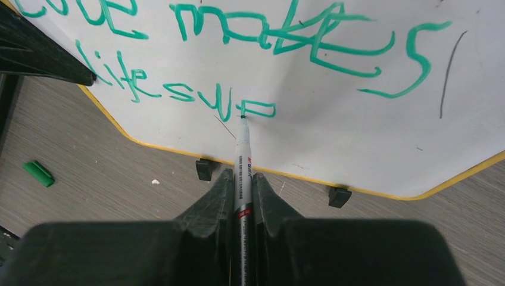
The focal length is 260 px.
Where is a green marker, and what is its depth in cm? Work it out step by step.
Location: (34, 168)
Edge pixels: (27, 162), (52, 183)
Size in the image = √((52 - 27)² + (183 - 162)²) = 33 px
True size ≈ 4.1 cm
Distance = focal length × true size / size in the image = 260 × 4.1 / 33 = 32.3 cm
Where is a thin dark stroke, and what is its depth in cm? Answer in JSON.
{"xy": [463, 33], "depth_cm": 9.7}
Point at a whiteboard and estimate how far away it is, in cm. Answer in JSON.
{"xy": [335, 70], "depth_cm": 12.8}
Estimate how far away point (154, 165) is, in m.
0.310
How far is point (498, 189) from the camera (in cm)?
25.0
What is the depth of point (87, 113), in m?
0.312
